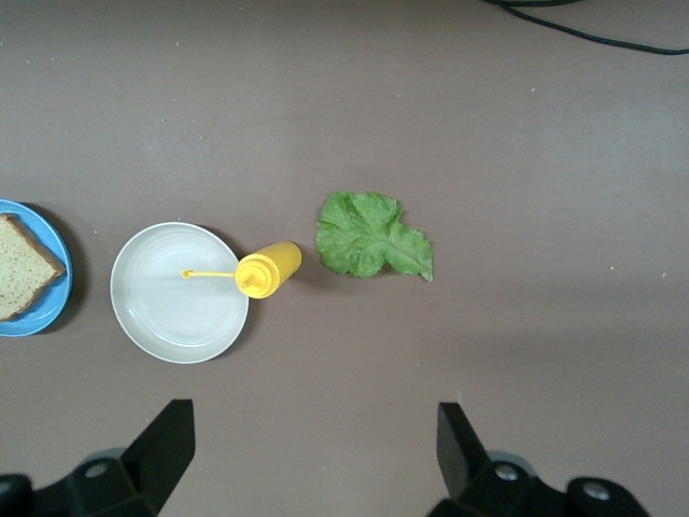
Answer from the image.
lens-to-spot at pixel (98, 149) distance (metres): 0.575
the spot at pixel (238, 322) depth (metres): 0.571
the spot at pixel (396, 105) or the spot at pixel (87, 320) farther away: spot at pixel (87, 320)
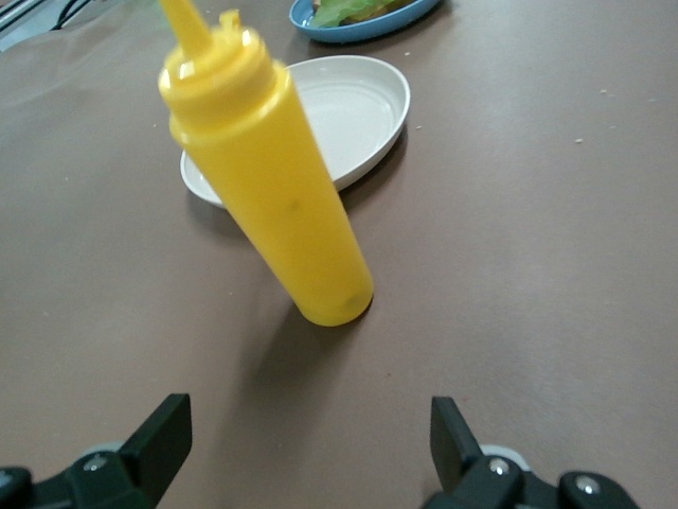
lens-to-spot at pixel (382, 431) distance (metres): 0.188
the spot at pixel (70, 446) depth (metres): 0.230
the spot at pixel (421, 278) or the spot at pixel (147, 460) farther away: spot at pixel (421, 278)
